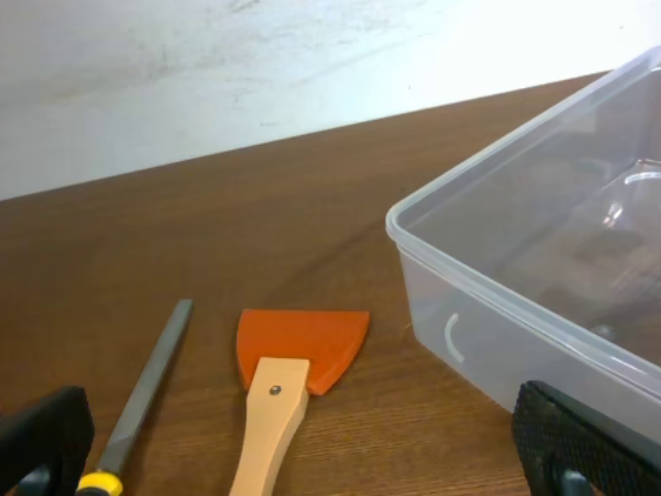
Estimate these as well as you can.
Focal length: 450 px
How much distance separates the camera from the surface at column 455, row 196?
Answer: About 0.279 m from the camera.
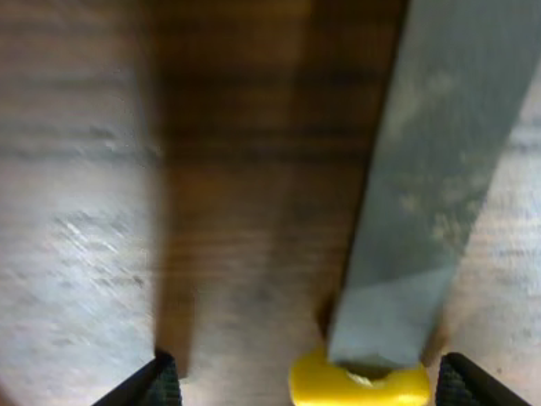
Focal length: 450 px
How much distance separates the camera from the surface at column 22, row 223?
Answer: About 0.076 m from the camera.
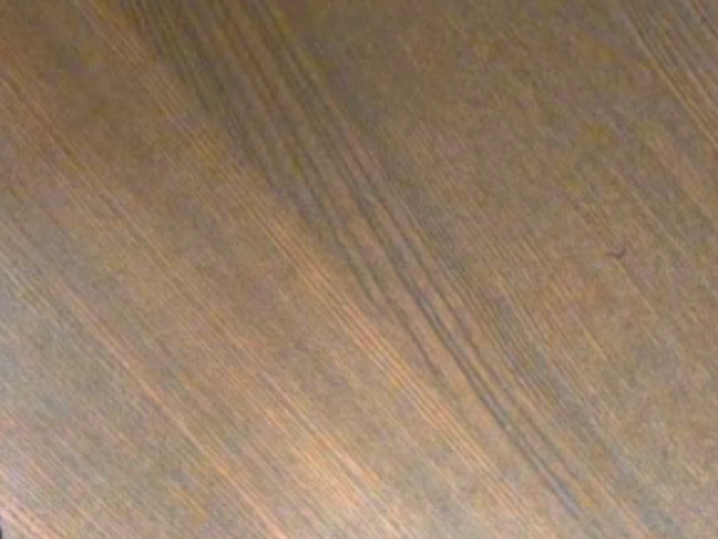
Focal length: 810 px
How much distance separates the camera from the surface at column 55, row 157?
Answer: About 0.351 m from the camera.
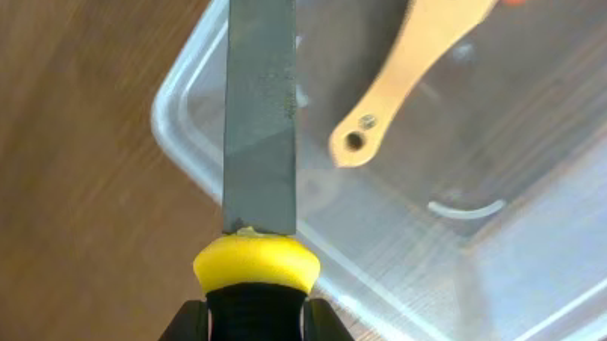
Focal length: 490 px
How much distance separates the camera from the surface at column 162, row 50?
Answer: About 0.300 m from the camera.
